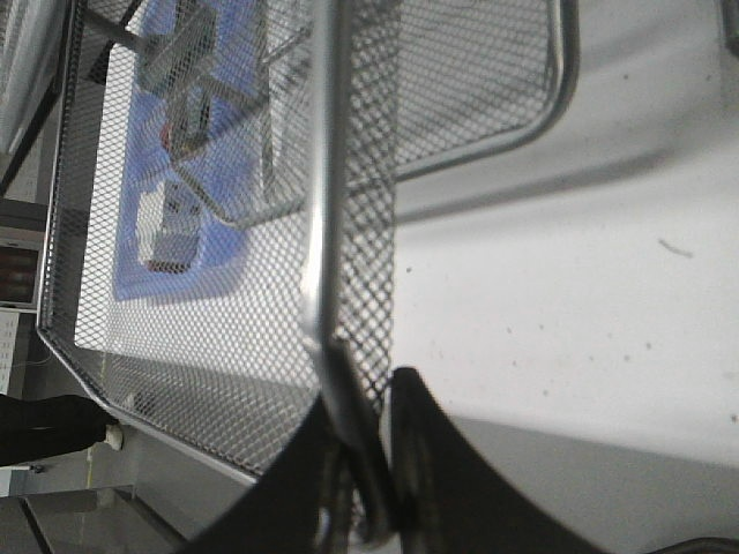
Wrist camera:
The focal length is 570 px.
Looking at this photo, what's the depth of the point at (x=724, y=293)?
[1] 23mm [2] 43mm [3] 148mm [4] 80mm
3
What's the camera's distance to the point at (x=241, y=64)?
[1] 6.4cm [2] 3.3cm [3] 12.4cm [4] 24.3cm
4
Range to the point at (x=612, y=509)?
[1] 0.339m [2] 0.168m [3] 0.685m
2
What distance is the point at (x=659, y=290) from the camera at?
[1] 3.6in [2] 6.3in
2
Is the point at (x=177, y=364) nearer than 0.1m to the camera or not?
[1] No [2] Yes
1
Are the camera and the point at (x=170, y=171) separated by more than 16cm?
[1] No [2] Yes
2
